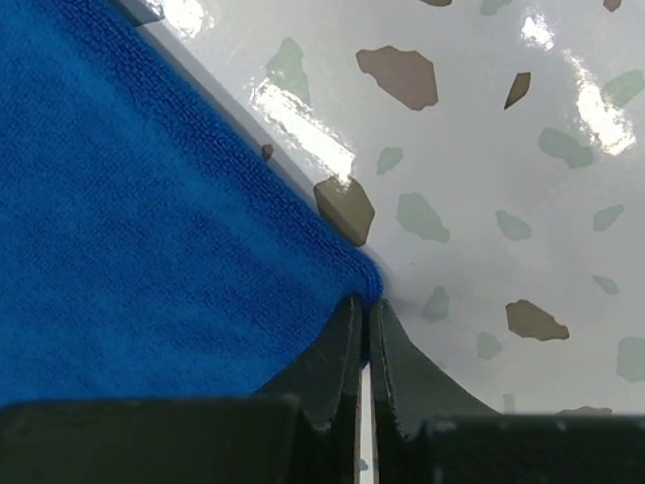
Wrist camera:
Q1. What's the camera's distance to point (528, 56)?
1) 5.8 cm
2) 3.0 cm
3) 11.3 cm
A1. 3)

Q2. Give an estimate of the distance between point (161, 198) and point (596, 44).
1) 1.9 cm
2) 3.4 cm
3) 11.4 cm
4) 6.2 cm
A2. 3)

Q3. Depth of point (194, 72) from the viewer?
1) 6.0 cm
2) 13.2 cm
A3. 2)

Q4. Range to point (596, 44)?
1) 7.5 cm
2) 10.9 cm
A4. 2)

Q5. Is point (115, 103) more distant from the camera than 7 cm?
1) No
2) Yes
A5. 2)

